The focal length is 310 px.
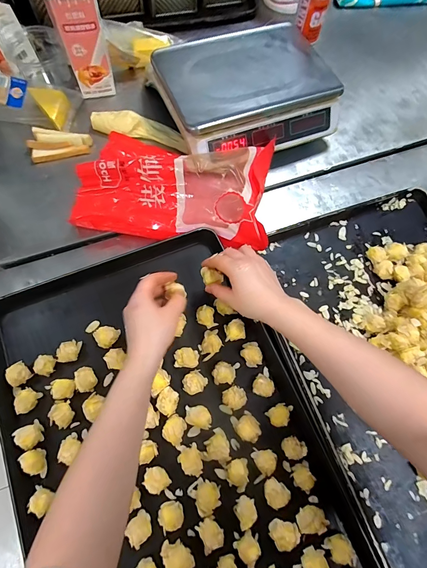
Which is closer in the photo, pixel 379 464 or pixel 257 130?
pixel 379 464

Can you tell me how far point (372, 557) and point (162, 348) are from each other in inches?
15.04

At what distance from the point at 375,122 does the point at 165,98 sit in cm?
48.9

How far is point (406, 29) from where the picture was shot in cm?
84.4

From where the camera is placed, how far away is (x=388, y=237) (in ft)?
1.954

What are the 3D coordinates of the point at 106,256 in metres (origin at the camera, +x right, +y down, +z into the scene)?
(-0.202, -0.052, 0.582)

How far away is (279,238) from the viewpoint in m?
0.577

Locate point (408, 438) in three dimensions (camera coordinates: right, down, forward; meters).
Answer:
(0.188, 0.149, 0.297)

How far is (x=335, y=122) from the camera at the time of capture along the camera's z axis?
2.139ft

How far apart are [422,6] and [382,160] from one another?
0.598 meters

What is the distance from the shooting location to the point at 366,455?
0.462 meters

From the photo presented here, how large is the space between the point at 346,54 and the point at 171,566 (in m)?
1.081

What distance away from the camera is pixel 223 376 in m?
0.466

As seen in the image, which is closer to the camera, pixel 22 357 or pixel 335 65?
pixel 22 357

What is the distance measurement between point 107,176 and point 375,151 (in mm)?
584

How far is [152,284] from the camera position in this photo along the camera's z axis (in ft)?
1.373

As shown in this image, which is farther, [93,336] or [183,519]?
[93,336]

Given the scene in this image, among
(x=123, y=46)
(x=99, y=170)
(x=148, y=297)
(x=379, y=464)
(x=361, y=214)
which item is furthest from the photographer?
(x=123, y=46)

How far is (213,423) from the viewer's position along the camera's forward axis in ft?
1.525

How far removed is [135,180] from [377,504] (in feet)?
2.092

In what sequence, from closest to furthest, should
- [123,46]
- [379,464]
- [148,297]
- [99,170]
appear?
[148,297]
[379,464]
[99,170]
[123,46]

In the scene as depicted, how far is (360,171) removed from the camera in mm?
690

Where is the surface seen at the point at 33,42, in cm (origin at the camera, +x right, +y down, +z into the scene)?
(-42.3, -56.8, 72.4)
